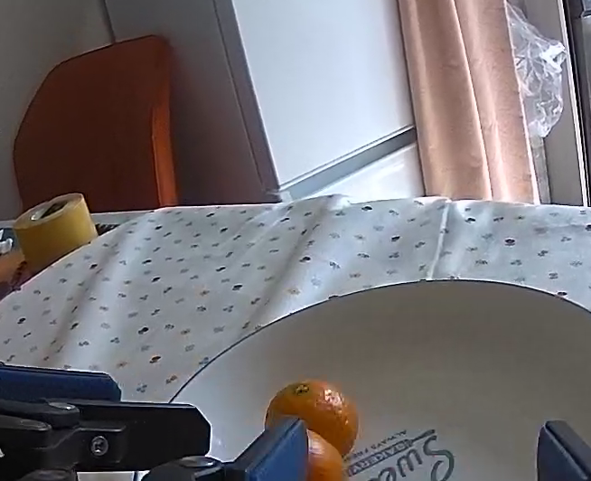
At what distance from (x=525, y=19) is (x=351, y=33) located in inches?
22.96

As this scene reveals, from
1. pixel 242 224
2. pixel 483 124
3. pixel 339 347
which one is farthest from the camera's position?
pixel 483 124

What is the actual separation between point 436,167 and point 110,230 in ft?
2.541

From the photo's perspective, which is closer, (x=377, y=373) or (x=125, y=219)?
(x=377, y=373)

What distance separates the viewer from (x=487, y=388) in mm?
290

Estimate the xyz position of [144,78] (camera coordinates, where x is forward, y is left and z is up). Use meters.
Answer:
(1.206, 0.286, 0.297)

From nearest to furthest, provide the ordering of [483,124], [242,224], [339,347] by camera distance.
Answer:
[339,347]
[242,224]
[483,124]

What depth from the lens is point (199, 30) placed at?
1129 millimetres

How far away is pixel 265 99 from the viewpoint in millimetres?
1093

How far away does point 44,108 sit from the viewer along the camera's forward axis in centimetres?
136.2

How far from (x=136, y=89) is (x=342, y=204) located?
0.776m

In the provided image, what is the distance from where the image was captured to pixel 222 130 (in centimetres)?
118.6

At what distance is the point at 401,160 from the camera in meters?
1.275

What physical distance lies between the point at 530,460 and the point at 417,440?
0.171 ft

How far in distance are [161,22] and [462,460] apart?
1.147m

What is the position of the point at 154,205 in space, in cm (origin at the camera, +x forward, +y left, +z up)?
(117.3, 25.1, 6.2)

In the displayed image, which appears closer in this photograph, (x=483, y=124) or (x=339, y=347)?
(x=339, y=347)

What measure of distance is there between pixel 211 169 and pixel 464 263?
891mm

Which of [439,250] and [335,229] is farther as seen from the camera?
[335,229]

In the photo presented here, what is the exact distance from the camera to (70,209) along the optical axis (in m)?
0.630

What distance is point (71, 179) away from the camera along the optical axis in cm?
130.6

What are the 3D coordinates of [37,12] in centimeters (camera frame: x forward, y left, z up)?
(135.6, 58.4, 49.7)

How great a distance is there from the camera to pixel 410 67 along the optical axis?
1239 mm
